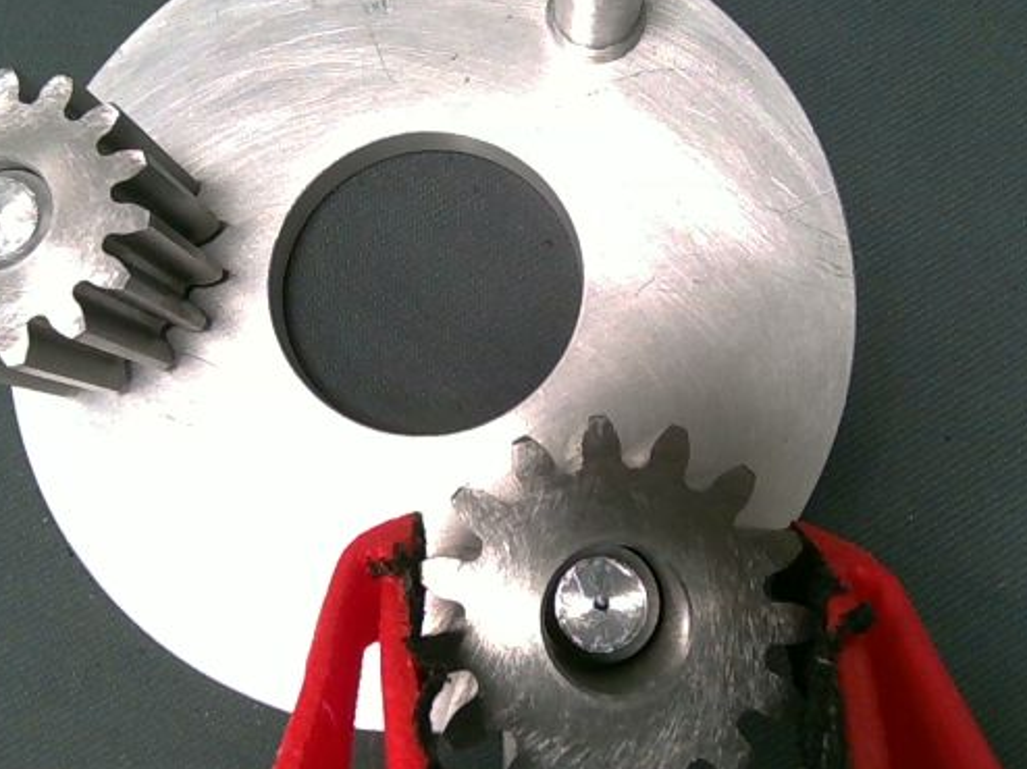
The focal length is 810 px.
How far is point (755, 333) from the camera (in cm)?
12.7
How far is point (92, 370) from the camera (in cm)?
11.1
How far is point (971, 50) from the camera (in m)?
0.141
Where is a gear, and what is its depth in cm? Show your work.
Position in the image: (36, 233)
Opposite edges: (5, 380), (66, 76)
Size in pixels = √((66 - 5)² + (380 - 76)²) = 310 px
True size ≈ 4.1 cm
Depth = focal length × true size / size in pixels = 810 × 4.1 / 310 = 10.7 cm
